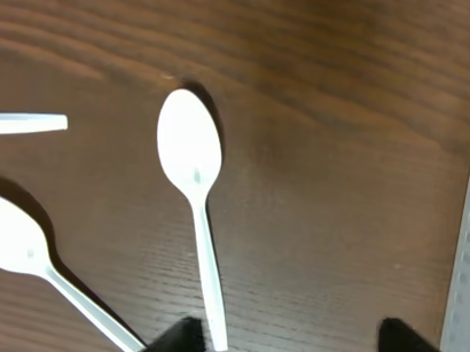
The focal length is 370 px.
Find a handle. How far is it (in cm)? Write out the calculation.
Pixel: (206, 255)
Endpoints: (197, 204), (222, 351)
Apparent size = sqrt((222 - 197)**2 + (351 - 204)**2) = 149 px
Actual size ~ 10.0 cm
Depth = focal length * actual size / apparent size = 370 * 10.0 / 149 = 24.8 cm
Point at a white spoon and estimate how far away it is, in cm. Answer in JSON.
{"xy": [0, 232], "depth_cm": 22.3}
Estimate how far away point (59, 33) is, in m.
0.225
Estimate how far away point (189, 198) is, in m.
0.237
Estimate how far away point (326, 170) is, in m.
0.245
